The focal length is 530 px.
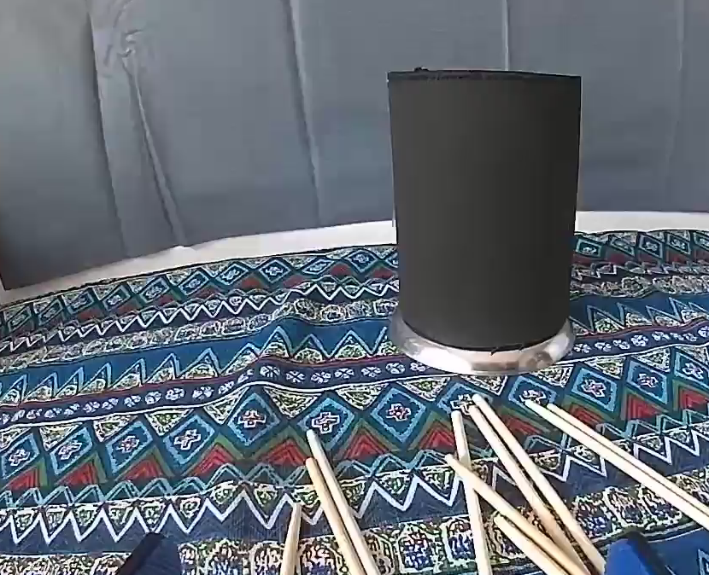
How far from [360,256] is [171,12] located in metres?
0.309

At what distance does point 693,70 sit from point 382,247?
1.393 feet

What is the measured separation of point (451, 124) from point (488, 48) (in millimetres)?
291

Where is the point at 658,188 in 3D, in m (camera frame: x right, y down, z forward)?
(0.351, -0.133, 0.543)

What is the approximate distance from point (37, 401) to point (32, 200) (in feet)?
0.995

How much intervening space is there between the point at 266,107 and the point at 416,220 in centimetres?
27.7

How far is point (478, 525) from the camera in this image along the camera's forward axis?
0.183 m

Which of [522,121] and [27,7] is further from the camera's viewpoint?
[27,7]

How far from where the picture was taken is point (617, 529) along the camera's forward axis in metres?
0.175

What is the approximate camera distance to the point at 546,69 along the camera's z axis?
0.486m

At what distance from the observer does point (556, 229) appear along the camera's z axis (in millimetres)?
270

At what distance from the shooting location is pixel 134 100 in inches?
18.68

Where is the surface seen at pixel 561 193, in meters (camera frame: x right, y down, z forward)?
(0.108, -0.054, 0.263)

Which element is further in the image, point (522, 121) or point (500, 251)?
point (500, 251)

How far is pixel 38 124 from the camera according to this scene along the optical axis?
1.549ft

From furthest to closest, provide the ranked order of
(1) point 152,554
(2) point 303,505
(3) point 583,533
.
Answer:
(2) point 303,505, (3) point 583,533, (1) point 152,554

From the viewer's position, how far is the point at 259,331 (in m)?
0.353

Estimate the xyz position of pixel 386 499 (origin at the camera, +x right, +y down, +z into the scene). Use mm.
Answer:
(13, 88, 207)

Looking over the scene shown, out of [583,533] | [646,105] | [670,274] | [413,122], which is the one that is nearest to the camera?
[583,533]

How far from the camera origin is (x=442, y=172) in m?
0.262

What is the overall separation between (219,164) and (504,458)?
40.8cm

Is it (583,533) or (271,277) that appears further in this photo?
(271,277)

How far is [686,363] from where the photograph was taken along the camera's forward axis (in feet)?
0.906
